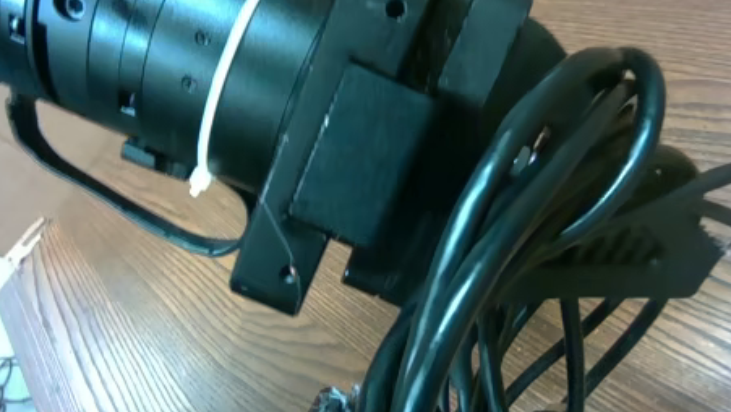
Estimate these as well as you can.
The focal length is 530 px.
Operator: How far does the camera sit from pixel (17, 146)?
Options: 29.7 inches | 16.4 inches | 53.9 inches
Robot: 29.7 inches
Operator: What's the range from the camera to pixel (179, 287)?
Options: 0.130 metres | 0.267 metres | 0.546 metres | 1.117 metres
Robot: 0.546 metres
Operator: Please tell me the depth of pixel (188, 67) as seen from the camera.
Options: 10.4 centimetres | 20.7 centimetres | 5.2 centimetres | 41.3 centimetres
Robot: 10.4 centimetres
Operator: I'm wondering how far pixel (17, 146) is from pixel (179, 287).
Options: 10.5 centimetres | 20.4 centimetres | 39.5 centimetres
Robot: 39.5 centimetres
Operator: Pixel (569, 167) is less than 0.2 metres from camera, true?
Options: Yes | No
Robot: Yes
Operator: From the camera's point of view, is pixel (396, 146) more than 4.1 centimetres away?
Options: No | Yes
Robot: Yes
